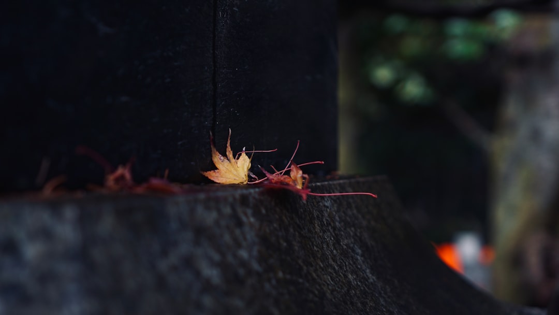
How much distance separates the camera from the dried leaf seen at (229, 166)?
67 cm
